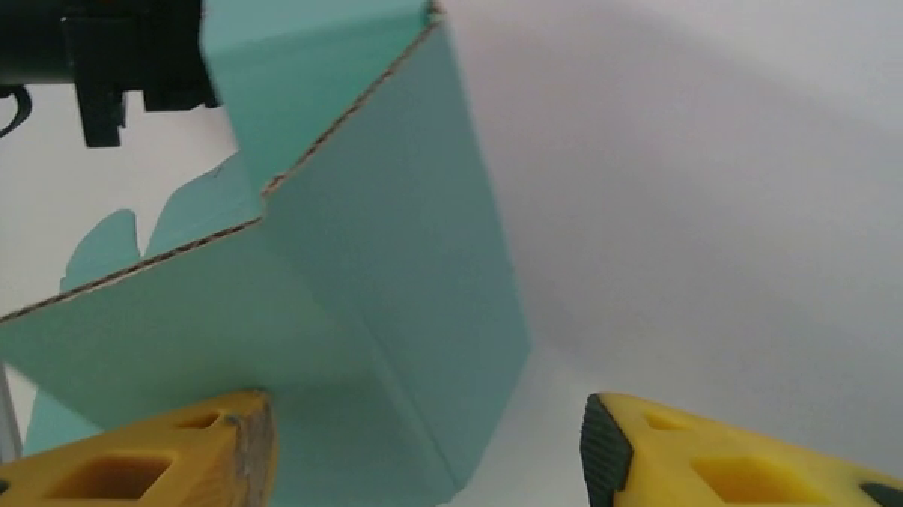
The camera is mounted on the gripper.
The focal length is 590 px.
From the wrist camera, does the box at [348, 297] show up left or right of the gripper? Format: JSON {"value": "left"}
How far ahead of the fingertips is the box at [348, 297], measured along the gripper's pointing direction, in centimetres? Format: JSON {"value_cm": 0.6}
